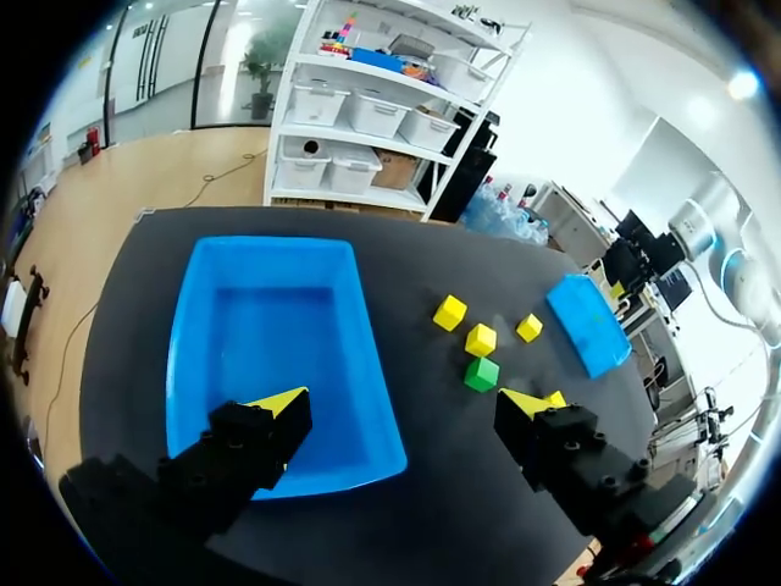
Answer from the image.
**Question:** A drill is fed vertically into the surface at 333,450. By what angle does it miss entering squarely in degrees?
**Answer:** 2

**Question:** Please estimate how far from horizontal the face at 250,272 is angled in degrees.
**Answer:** 86

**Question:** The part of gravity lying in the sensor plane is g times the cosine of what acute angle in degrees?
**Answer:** 46

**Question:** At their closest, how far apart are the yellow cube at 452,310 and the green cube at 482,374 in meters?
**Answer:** 0.054

